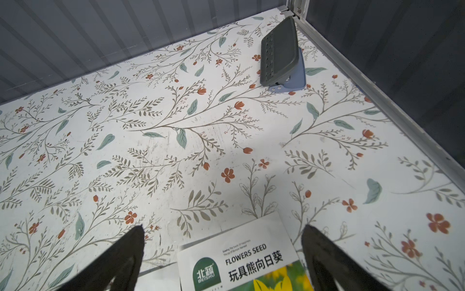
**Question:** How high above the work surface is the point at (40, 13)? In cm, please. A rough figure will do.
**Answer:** 10 centimeters

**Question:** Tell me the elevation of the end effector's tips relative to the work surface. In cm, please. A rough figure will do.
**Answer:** 8 centimeters

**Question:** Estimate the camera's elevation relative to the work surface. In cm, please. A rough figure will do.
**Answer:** 19 centimeters

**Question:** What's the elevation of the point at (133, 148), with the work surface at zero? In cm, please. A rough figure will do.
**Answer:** 0 centimeters

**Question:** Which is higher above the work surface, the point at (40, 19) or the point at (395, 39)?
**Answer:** the point at (40, 19)

